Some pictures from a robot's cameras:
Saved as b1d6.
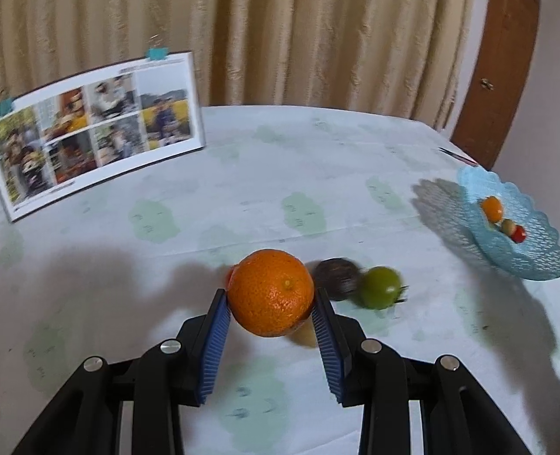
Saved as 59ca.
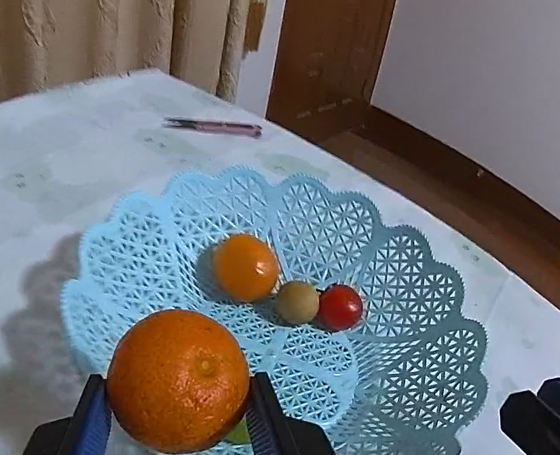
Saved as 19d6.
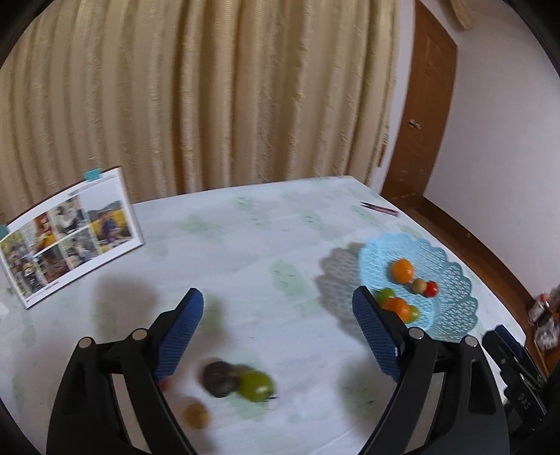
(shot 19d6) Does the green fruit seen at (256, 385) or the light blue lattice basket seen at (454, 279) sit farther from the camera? The light blue lattice basket.
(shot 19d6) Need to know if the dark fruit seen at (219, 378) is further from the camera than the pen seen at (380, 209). No.
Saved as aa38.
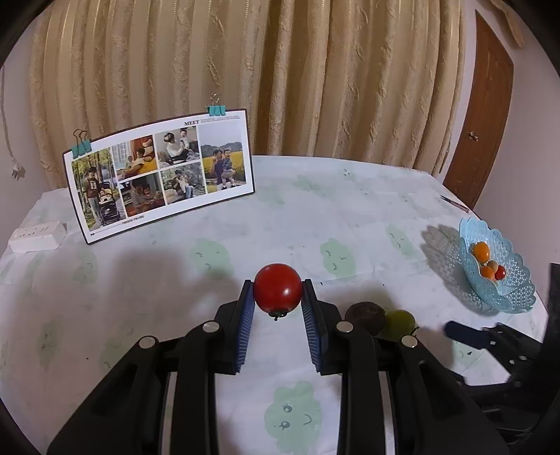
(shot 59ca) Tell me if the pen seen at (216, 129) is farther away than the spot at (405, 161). No.
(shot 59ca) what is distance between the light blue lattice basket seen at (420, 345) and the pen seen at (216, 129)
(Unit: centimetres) 30.7 cm.
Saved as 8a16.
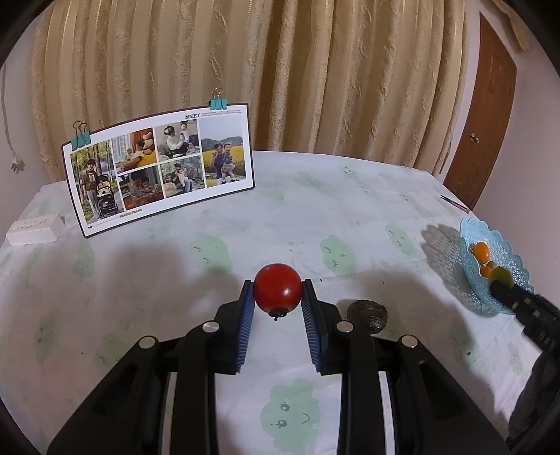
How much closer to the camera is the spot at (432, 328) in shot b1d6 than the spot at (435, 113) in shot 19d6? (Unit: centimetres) 120.5 cm.
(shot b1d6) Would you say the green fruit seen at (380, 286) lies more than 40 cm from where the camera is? No.
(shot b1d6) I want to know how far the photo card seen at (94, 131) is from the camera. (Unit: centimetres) 24.6 cm.
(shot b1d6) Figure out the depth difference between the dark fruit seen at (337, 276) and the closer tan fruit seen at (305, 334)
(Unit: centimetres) 3.3 cm.
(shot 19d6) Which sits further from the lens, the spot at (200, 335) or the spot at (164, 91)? The spot at (164, 91).
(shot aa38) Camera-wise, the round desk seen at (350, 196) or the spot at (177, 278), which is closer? The spot at (177, 278).
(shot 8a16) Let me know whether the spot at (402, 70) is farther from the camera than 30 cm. Yes.
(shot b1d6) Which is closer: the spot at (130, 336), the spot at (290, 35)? The spot at (130, 336).
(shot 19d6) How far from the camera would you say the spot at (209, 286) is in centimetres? 27.7 cm.
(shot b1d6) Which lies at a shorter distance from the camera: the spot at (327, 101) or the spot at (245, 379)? The spot at (245, 379).
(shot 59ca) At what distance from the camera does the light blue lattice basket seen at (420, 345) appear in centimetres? 23.8 cm.
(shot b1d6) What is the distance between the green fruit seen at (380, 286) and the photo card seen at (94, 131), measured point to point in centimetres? 33.8 cm.
